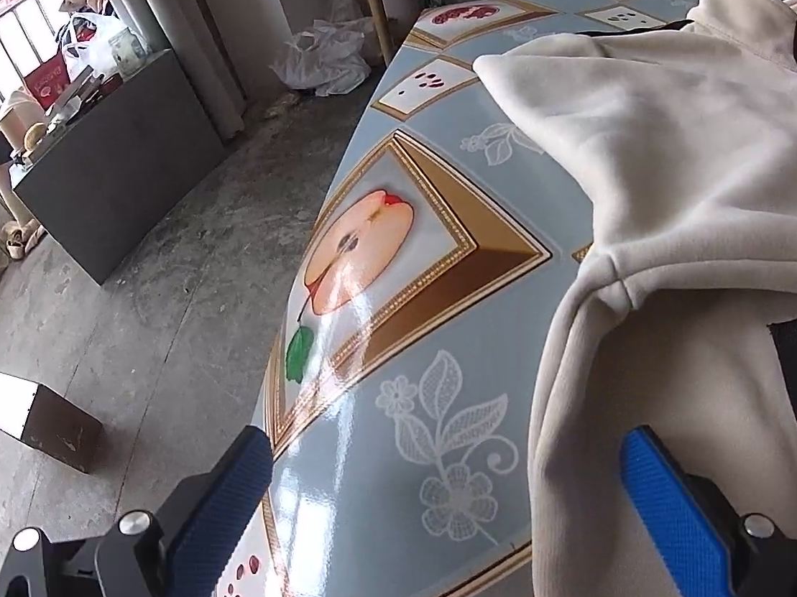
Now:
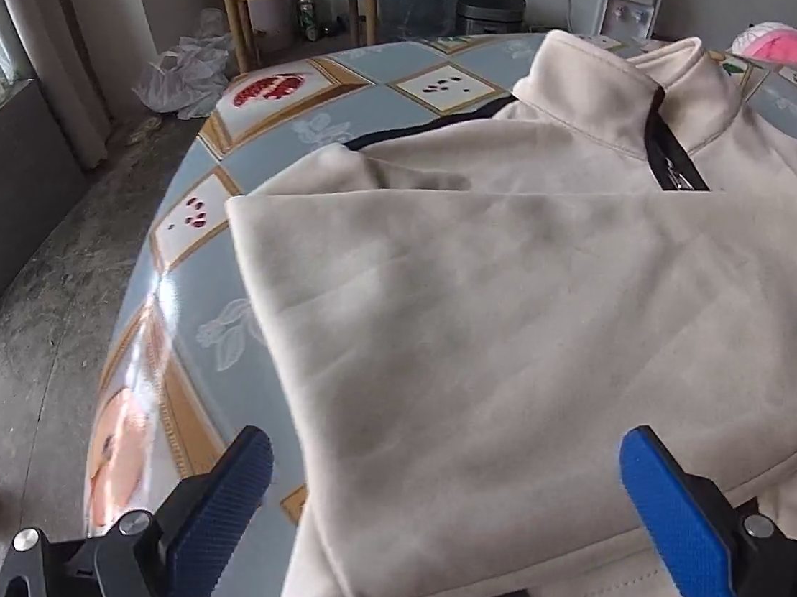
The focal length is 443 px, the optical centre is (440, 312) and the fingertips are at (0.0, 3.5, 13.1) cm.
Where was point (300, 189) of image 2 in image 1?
[541, 53]
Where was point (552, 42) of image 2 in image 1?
out of view
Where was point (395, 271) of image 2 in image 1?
[635, 103]
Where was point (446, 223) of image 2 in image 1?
[666, 87]
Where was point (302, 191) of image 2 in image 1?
[543, 54]
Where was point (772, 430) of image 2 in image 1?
out of view
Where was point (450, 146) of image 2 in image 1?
[650, 46]
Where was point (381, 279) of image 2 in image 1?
[626, 105]
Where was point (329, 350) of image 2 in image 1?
[598, 128]
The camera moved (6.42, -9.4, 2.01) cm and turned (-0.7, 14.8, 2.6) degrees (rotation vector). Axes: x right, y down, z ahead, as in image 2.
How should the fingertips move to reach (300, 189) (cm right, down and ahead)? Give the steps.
Match in image 1: (541, 53)
Lens distortion: too large to triangulate
Estimated depth ≈ 20.5 cm
Right of the camera ≈ -6.9 cm
Down from the camera ≈ -6.1 cm
Offset = (right, down, depth) - fingertips = (-6.9, -6.1, 20.5) - (0.0, 3.5, 13.1) = (-6.9, -9.6, 7.4) cm
Between the fingers? no
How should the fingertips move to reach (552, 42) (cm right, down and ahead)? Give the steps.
Match in image 1: out of view, so can't triangulate
Estimated depth ≈ 24.0 cm
Right of the camera ≈ 7.2 cm
Down from the camera ≈ -17.4 cm
Offset = (right, down, depth) - fingertips = (7.2, -17.4, 24.0) - (0.0, 3.5, 13.1) = (7.2, -20.9, 10.9) cm
Between the fingers? no
